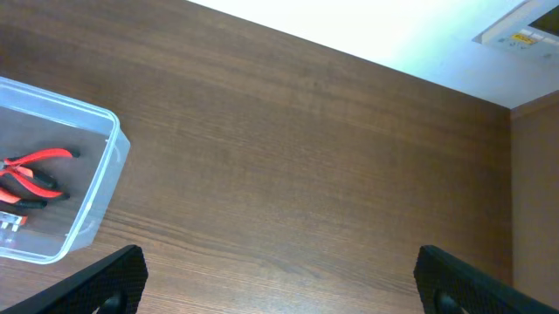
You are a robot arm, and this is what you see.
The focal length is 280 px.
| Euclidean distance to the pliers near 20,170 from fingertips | 17.7 in |
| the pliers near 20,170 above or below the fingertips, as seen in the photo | above |
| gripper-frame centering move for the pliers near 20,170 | left by 13.7 in, down by 4.1 in |
